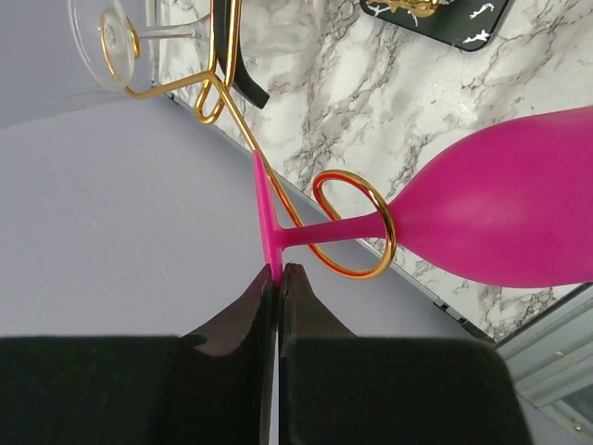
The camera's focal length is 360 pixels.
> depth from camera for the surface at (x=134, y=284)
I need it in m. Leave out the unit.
0.434
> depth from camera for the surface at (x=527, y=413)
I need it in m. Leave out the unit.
0.477
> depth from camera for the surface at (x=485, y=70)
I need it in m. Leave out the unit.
0.353
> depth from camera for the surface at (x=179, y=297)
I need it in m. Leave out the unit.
0.439
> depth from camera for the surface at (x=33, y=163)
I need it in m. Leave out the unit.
0.520
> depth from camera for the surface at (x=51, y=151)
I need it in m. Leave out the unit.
0.544
